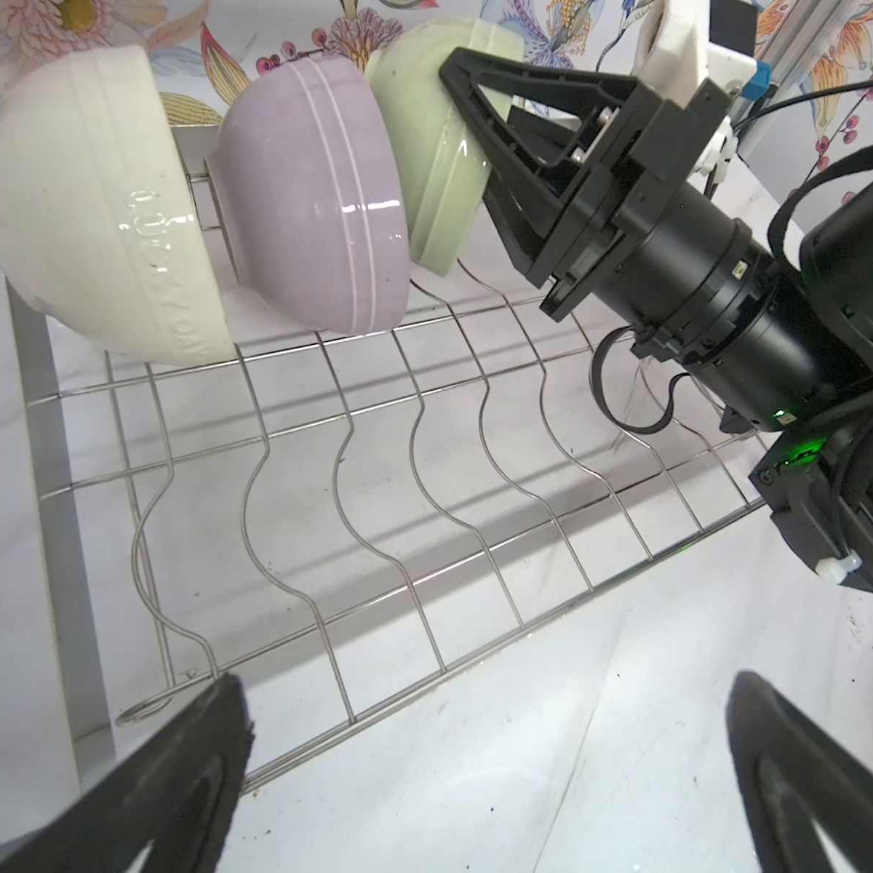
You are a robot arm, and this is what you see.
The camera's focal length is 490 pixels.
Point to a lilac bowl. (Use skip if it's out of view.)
(319,204)
